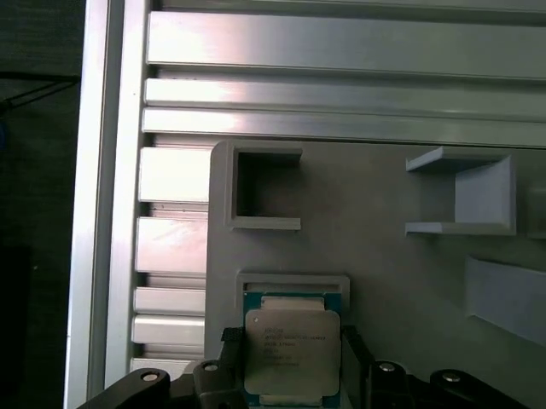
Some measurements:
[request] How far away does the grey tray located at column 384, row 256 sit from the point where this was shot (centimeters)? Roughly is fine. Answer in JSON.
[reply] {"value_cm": 18}
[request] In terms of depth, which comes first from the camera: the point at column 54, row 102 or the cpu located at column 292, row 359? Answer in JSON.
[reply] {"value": "cpu located at column 292, row 359"}
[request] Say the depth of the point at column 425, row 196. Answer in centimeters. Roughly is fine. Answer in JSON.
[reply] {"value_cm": 18}
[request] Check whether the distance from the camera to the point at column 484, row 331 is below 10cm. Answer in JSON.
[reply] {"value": false}
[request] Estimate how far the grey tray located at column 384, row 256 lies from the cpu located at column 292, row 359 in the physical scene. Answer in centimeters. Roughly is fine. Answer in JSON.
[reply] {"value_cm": 7}
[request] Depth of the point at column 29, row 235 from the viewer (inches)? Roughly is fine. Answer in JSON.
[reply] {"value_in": 41}
